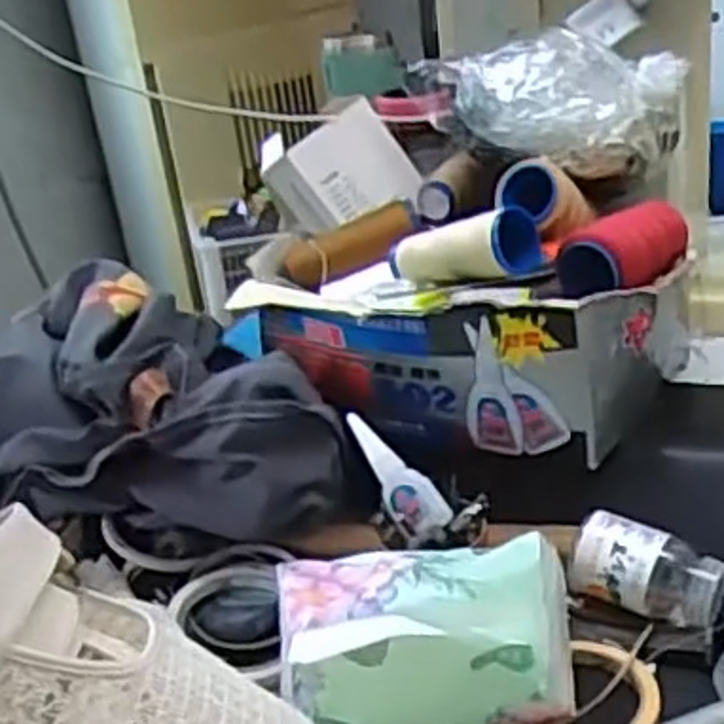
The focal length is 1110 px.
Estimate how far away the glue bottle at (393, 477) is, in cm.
65.5
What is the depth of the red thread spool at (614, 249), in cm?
69.9
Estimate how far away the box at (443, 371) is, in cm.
75.6
